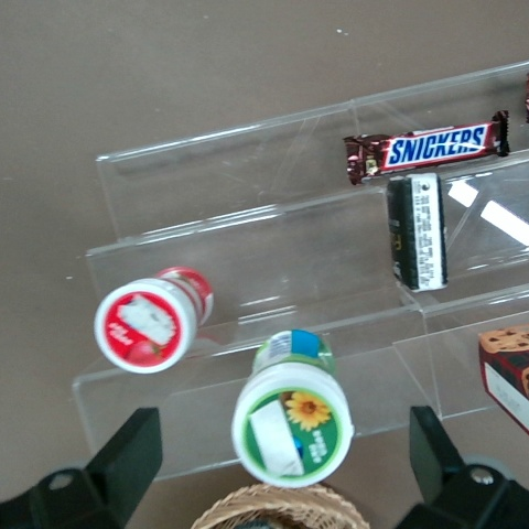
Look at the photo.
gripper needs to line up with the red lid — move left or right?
left

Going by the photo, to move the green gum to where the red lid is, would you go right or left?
left

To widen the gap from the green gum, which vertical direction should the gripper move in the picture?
up

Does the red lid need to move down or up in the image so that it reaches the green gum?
down

